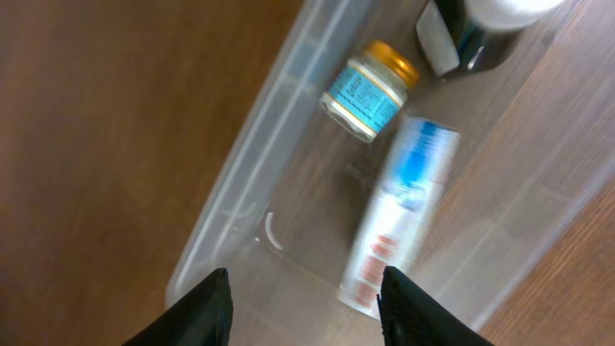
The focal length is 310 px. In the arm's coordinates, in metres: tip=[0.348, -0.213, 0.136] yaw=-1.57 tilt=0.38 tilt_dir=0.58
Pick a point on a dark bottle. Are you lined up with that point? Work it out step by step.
Dark bottle: pixel (492, 28)
Spot straight below the gripper: (347, 192)
Gap right in the image ≈ 0.058 m
Gap up in the image ≈ 0.083 m
Image right, in the arm's axes = (cos(yaw), sin(yaw)) = (cos(-1.57), sin(-1.57)) = (0.001, -1.000)
Image up, in the arm's axes = (-sin(yaw), cos(yaw)) = (1.000, 0.001)
Move = gap right × image right + gap up × image up = 0.058 × (0.001, -1.000) + 0.083 × (1.000, 0.001) = (0.083, -0.058) m
Goal = tip + move = (0.348, -0.213) + (0.083, -0.058) = (0.431, -0.271) m
Length of the move = √(0.083² + (-0.058)²) = 0.101 m
Lined up (within 0.02 m)? 0.101 ≥ 0.02, so no
